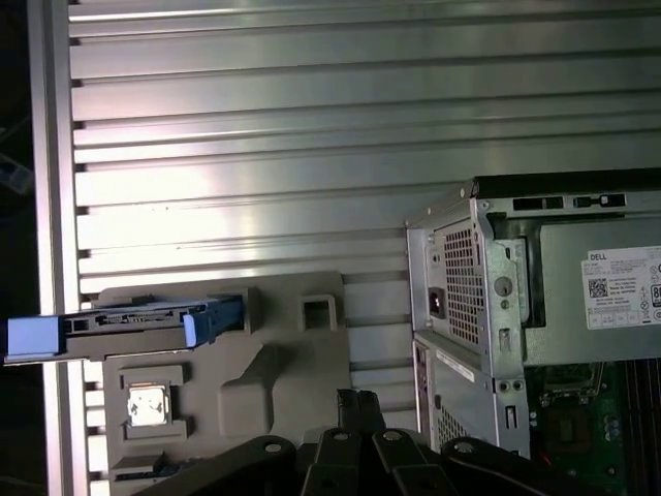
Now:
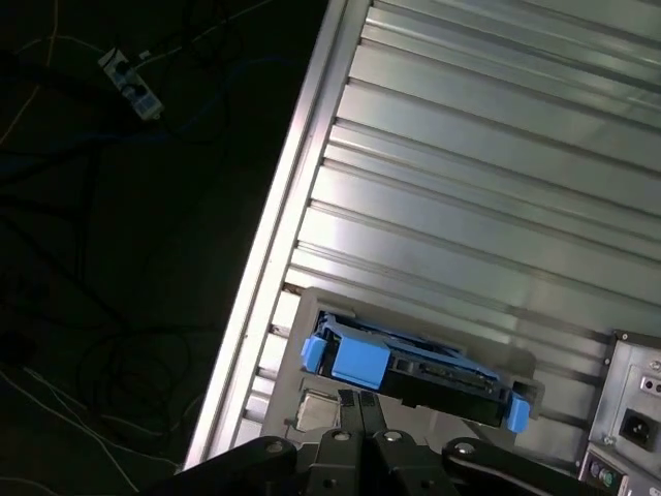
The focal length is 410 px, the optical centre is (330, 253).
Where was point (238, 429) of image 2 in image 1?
[87, 449]
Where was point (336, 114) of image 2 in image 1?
[73, 119]
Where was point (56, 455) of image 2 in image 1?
out of view
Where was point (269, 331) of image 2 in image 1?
hidden
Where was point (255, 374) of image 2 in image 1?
[85, 390]
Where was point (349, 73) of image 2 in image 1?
[72, 75]
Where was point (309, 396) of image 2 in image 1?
[133, 390]
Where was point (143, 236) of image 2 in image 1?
hidden
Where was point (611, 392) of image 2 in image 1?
[421, 278]
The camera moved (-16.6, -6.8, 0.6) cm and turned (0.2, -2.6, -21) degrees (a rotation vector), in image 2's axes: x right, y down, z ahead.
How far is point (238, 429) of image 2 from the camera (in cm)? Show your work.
Same point in image 1: (87, 449)
Lens distortion: small
Corrected for the turn = (87, 449) rotated by (-0.2, 2.6, 21) degrees = (59, 351)
Shift in x = 59 - 238 = -179 px
Pixels from centre = 59 - 330 = -271 px
Depth = (focal length × move right - pixels from centre × move ahead) / shift = (410 × (-16.6) - (-271) × 0.6) / (-179) = (-6806 - (-162.6)) / (-179) = -6643.4 / (-179) = 37.1 cm
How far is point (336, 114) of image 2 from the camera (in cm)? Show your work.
Same point in image 1: (73, 119)
Lens distortion: small
Corrected for the turn = (73, 119) rotated by (-0.2, 2.6, 21) degrees = (161, 46)
Shift in x = 161 - 336 = -175 px
Pixels from centre = 161 - 330 = -169 px
Depth = (focal length × move right - pixels from centre × move ahead) / shift = (410 × (-16.6) - (-169) × 0.6) / (-175) = (-6806 - (-101.4)) / (-175) = -6704.6 / (-175) = 38.3 cm
